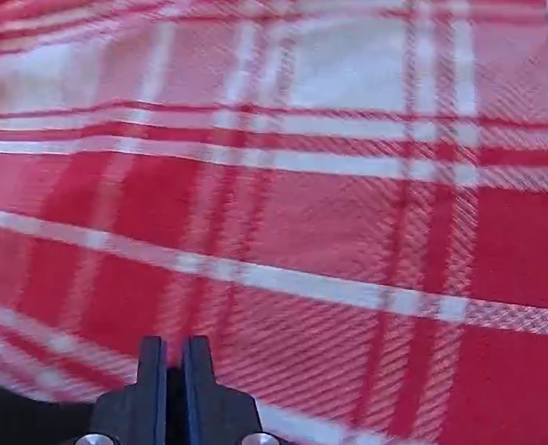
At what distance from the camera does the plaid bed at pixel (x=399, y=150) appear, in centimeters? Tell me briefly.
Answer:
15.1 centimetres.
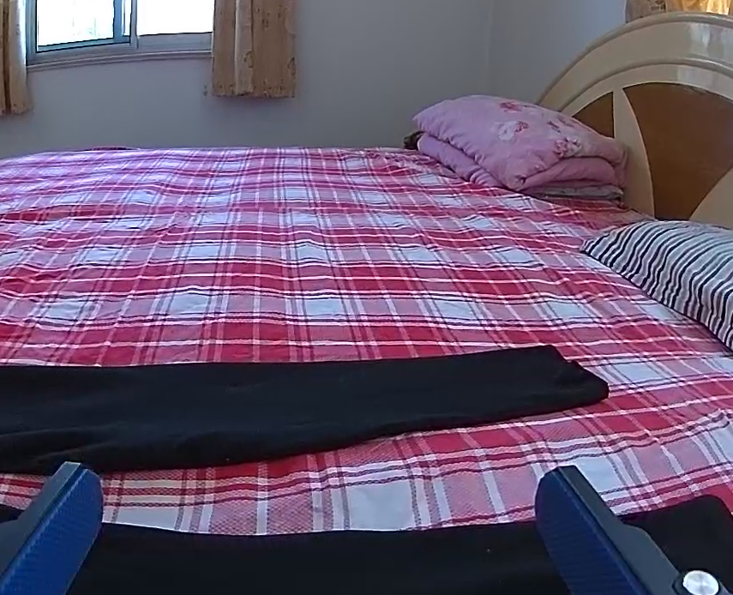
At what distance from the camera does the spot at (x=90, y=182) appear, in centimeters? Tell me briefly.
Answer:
108.6 centimetres.
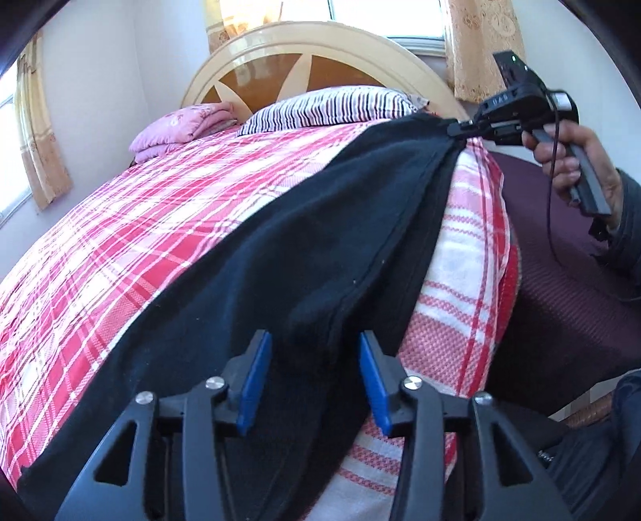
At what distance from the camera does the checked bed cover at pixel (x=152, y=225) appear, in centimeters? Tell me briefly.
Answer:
30.4 centimetres.
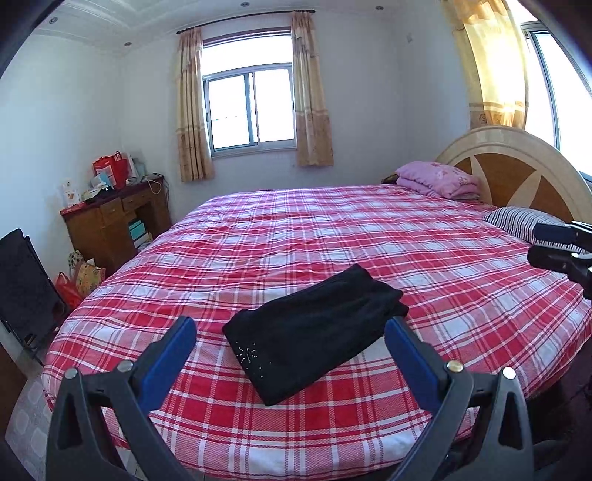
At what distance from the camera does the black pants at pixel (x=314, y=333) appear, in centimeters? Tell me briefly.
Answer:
32.9 centimetres.
